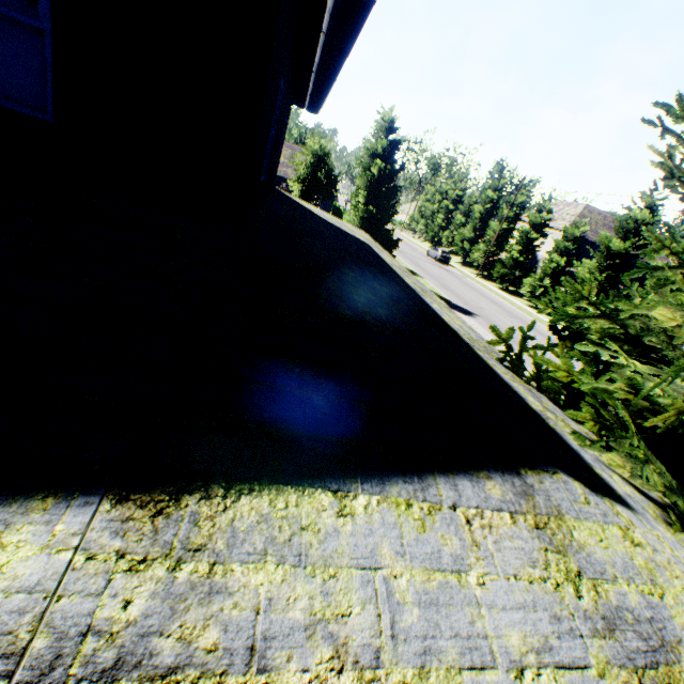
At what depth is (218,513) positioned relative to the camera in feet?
5.50

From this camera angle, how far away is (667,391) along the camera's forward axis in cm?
381

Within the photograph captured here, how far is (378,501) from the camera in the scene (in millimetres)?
2018

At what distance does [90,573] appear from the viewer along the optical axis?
4.43 feet

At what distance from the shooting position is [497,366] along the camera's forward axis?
5359mm

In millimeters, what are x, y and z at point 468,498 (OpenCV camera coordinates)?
(835, 1033, 2256)

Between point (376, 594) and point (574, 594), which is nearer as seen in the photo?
point (376, 594)

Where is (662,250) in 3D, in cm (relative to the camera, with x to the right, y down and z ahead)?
(406, -116, 434)

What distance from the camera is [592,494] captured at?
2.74 m

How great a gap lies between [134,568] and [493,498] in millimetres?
2101

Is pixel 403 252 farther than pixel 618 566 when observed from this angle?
Yes

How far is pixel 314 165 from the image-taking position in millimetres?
27750

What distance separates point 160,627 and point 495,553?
5.74 feet

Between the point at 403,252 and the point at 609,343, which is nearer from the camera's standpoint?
the point at 609,343

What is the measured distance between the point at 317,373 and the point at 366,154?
24727 millimetres

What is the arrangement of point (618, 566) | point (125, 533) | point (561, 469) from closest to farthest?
point (125, 533), point (618, 566), point (561, 469)

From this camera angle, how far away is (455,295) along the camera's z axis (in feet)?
91.0

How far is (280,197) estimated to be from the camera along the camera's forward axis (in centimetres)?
1095

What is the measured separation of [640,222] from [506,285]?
14.0 m

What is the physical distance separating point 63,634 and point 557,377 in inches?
213

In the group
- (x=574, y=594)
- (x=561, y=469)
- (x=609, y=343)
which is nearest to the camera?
(x=574, y=594)

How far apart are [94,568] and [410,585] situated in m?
1.42

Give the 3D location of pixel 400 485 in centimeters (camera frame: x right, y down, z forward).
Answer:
(37, 91, 216)
